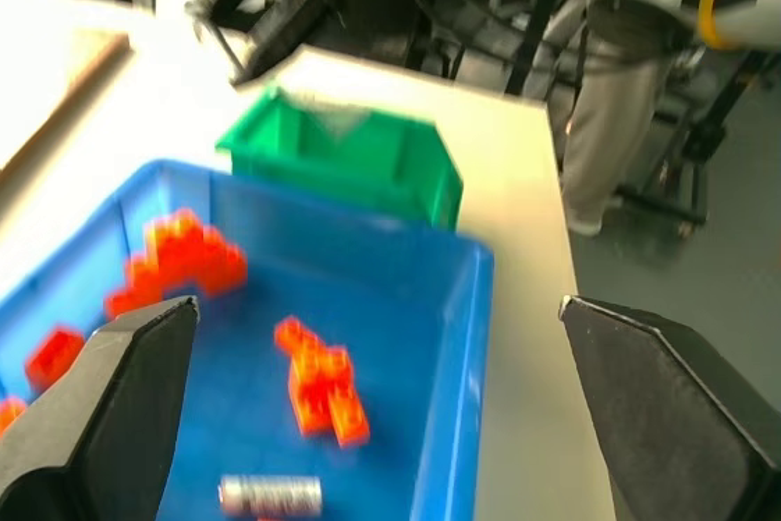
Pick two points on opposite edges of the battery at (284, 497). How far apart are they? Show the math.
Physical size ≈ 4.4 cm
Edges: (219, 497), (322, 497)
Apparent size = 322 − 219 = 103 px
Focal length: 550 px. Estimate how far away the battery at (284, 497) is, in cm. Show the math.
Depth = focal length × physical size ÷ apparent size = 550 × 4.4 ÷ 103 = 23.5 cm
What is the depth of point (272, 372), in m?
0.295
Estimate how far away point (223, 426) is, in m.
0.269
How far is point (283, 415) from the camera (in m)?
0.276
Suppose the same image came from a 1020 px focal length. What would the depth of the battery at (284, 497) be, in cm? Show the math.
Depth = focal length × physical size ÷ apparent size = 1020 × 4.4 ÷ 103 = 43.6 cm
